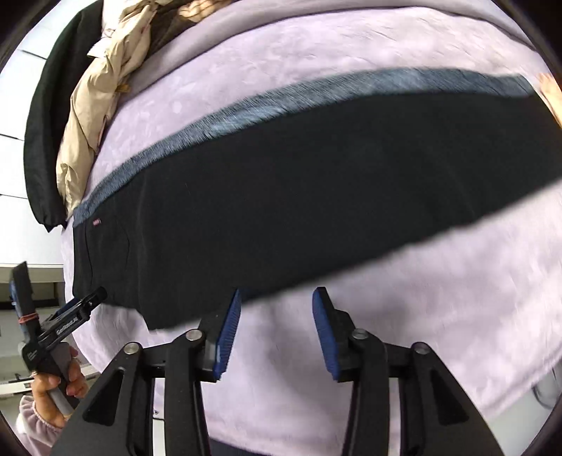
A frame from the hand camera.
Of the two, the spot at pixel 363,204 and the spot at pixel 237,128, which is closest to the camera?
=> The nearer one is the spot at pixel 363,204.
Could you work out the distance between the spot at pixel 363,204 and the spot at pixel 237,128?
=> 5.4 inches
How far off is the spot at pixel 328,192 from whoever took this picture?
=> The spot at pixel 328,192 sits about 6.2 inches away.
